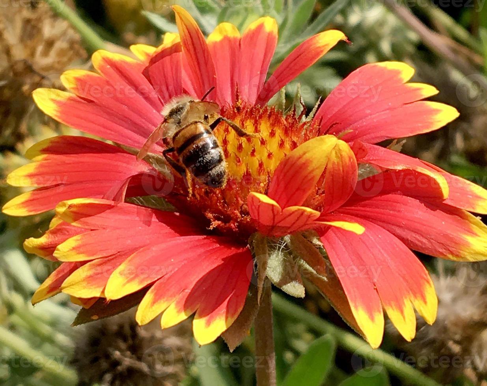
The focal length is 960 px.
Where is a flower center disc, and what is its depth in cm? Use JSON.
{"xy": [245, 166], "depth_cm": 12.2}
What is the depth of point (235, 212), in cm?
11.7
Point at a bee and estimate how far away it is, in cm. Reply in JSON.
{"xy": [193, 140], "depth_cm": 11.8}
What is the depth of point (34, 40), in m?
0.164
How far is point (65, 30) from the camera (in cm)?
16.9
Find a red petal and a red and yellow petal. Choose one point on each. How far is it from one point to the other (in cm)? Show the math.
Red petal: pixel (381, 105), depth ≈ 12.6 cm
Red and yellow petal: pixel (122, 217), depth ≈ 11.0 cm
Gap across the image ≈ 3.5 cm
Depth gap = 12.6 - 11.0 = 1.6 cm
Distance = √(gap across the image² + depth gap²) = √(3.5² + 1.6²) = 3.8 cm
